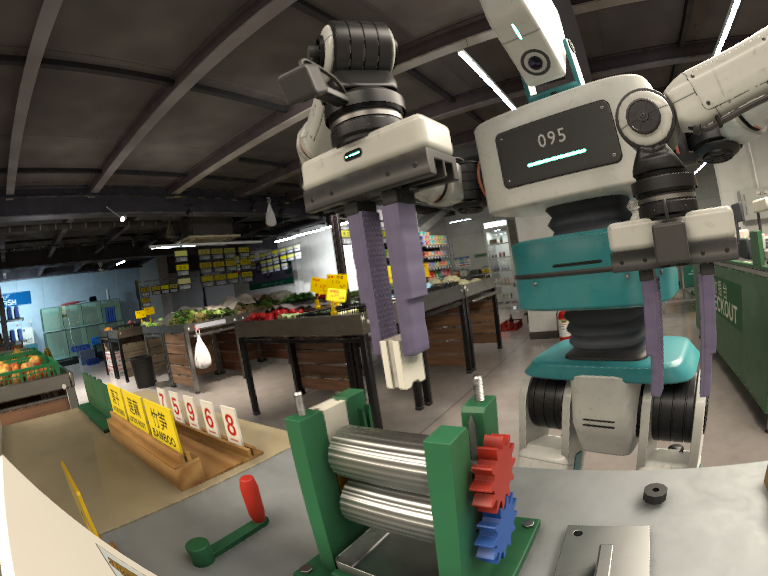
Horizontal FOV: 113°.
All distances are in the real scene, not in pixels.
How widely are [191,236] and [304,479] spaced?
586.6 centimetres

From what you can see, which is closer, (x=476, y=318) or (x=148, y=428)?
(x=148, y=428)

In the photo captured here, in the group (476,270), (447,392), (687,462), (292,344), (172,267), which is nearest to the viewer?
(687,462)

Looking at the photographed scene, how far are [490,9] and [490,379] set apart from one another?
3.28m

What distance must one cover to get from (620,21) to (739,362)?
2461 mm

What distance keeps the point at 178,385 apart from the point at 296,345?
231.3cm

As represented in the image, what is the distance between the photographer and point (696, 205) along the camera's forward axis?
0.27m

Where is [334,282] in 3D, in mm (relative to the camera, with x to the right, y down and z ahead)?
(-417, -46, 3255)

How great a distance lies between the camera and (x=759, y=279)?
1.35 m

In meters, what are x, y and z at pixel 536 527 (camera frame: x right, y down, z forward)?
(0.160, 0.251, 0.332)

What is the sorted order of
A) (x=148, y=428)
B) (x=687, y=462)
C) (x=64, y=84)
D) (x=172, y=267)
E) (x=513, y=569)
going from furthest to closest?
1. (x=172, y=267)
2. (x=64, y=84)
3. (x=148, y=428)
4. (x=687, y=462)
5. (x=513, y=569)

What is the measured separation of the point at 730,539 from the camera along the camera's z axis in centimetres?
20.9

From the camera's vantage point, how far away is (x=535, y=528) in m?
0.33

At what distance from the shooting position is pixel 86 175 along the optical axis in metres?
3.27

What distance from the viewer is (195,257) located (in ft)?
34.63

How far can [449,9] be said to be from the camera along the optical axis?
6.395 feet

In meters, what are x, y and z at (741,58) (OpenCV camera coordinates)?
(0.313, -0.201, 0.192)

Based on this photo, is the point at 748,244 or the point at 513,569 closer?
the point at 513,569

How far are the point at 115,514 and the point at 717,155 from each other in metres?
1.03

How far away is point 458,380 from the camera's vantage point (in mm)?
3537

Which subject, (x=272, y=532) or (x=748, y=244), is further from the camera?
(x=748, y=244)

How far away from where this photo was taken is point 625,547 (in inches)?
10.28

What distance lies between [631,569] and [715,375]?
9.797ft
